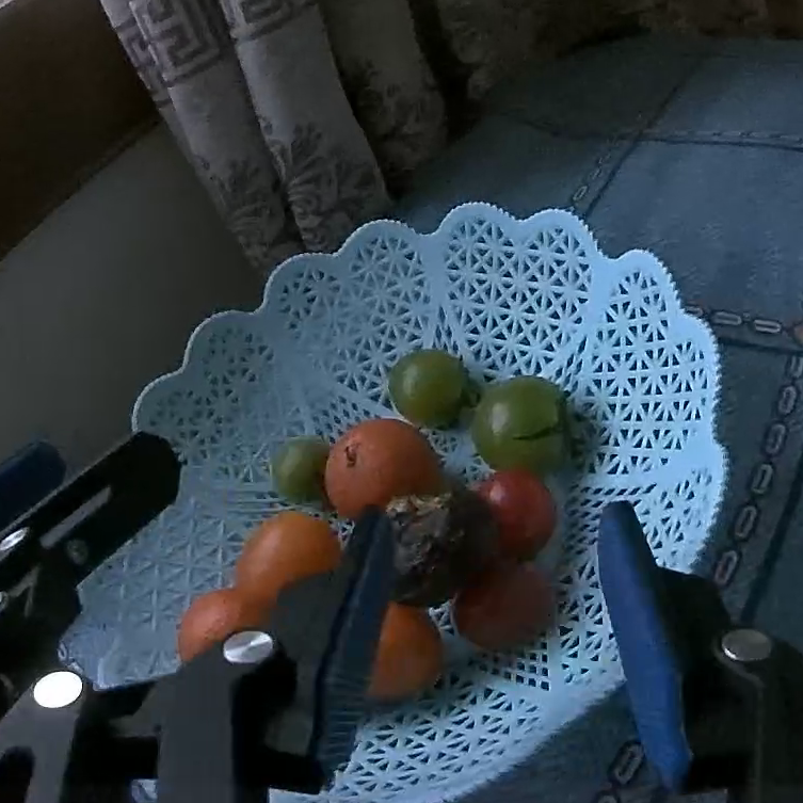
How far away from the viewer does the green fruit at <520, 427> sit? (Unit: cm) ~20.4 cm
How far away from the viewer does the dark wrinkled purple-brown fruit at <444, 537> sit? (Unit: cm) ~16.3 cm
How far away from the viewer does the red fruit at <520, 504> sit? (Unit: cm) ~19.1 cm
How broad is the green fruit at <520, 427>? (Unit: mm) ~32 mm
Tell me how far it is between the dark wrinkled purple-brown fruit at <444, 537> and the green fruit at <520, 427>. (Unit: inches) ~2.1 in
